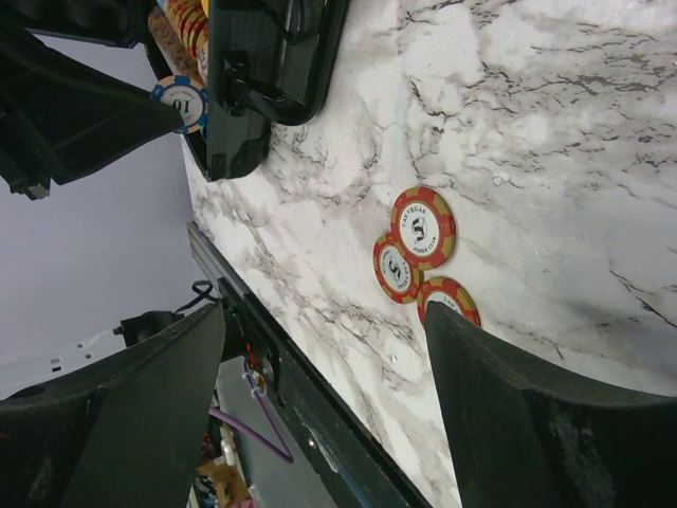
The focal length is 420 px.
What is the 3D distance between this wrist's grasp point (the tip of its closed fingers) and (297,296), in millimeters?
226

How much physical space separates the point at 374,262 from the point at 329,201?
60mm

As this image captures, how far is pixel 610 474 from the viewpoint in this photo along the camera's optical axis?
0.172 feet

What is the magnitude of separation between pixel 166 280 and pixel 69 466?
0.769m

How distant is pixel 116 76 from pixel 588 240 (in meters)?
0.671

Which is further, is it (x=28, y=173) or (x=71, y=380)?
(x=28, y=173)

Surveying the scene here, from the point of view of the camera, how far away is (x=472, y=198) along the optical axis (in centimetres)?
17.2

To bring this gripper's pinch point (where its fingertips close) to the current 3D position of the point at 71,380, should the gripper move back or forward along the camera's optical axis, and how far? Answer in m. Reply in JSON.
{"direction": "back", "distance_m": 0.067}

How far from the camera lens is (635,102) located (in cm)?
11.3

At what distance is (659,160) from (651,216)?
1.6cm

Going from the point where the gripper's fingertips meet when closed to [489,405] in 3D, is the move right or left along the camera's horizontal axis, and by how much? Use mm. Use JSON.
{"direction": "right", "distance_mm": 37}

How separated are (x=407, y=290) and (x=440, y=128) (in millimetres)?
86

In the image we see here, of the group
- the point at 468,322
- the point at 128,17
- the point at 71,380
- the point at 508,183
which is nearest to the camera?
the point at 71,380

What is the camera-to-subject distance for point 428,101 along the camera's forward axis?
17.9 centimetres

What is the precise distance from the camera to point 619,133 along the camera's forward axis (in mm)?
118

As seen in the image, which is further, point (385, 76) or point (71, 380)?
point (385, 76)

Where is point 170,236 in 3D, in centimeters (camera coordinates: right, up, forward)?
(-30.7, 3.6, 74.7)

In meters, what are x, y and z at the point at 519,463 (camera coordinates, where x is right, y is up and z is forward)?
(0.031, -0.036, 0.071)

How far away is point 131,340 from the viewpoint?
0.461 meters

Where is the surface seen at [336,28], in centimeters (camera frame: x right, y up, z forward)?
(-0.2, 11.7, 21.2)

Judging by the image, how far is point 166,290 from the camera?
2.573ft

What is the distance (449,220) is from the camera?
183mm

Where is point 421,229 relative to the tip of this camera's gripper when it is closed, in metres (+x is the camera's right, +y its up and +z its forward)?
(0.044, 0.033, 0.049)

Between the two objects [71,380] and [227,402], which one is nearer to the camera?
[71,380]

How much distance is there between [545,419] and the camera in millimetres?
62

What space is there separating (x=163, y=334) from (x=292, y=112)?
0.588 ft

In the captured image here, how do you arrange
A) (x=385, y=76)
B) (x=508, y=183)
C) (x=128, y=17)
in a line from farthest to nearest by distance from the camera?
(x=128, y=17) > (x=385, y=76) > (x=508, y=183)
